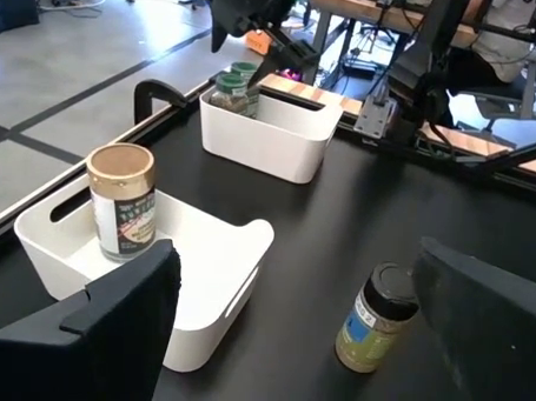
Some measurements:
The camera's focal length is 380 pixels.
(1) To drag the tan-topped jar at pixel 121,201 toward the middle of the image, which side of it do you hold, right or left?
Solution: right
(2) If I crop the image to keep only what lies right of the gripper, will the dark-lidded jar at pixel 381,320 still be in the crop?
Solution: yes
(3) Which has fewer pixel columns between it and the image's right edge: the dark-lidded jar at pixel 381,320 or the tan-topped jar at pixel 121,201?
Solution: the dark-lidded jar
